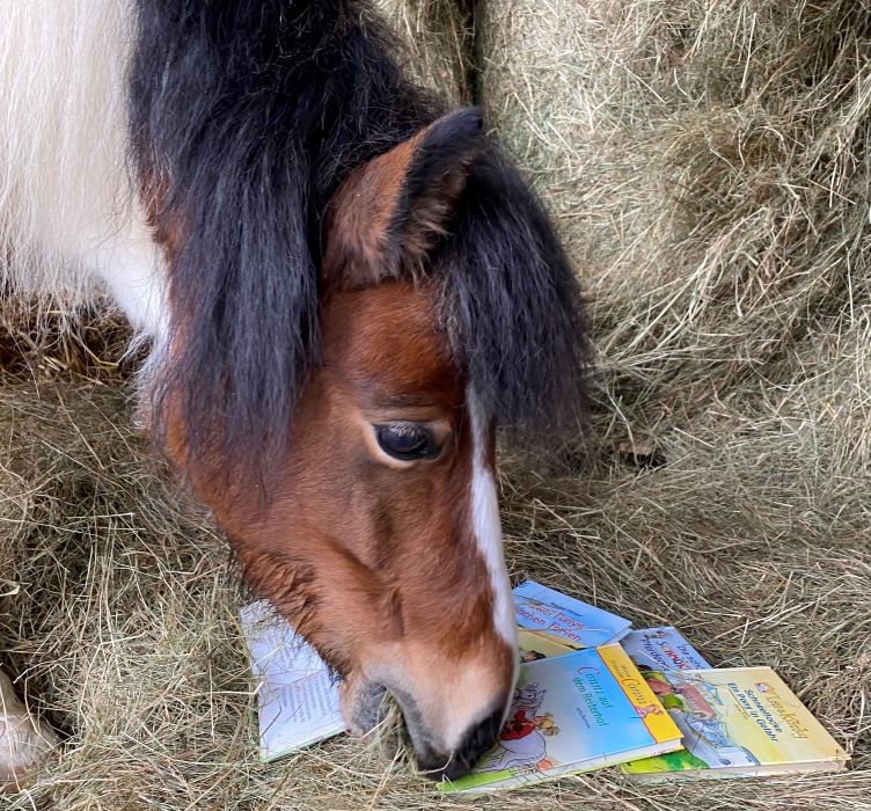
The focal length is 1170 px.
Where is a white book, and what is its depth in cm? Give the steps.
Position in the image: (288, 685)
Edge pixels: (261, 600), (308, 745)
Size in the image = √((308 - 261)² + (745 - 600)²) = 152 px
True size ≈ 13.4 cm
Depth = focal length · true size / size in the image = 1170 · 13.4 / 152 = 103.1 cm
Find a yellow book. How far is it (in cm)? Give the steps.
Position in the image: (736, 728)
Edge pixels: (668, 714), (847, 755)
Size in the image = √((847 - 668)² + (755 - 714)²) = 184 px
True size ≈ 15.4 cm
Depth = focal length · true size / size in the image = 1170 · 15.4 / 184 = 97.9 cm
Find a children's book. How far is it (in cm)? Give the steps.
Position in the image: (573, 722)
Edge pixels: (439, 784), (650, 689)
Size in the image = √((650 - 439)² + (784 - 689)²) = 231 px
True size ≈ 19.1 cm
Depth = focal length · true size / size in the image = 1170 · 19.1 / 231 = 96.7 cm
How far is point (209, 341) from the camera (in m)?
0.835
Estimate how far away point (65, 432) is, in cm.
128.8
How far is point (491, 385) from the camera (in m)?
0.826
